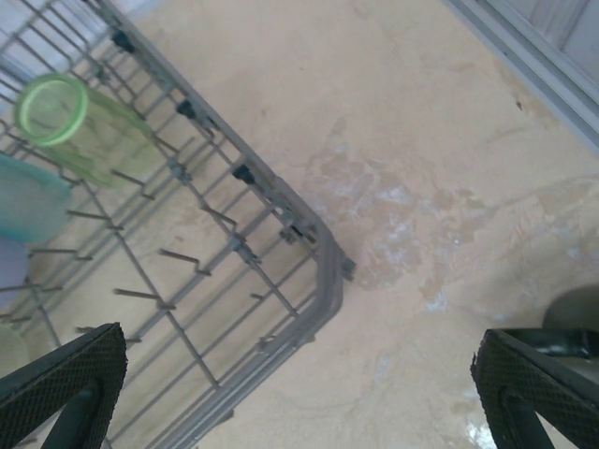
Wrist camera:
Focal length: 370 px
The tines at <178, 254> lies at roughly 378 mm from the camera.
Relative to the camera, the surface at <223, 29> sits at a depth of 455 mm.
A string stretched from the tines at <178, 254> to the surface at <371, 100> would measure 251 mm.
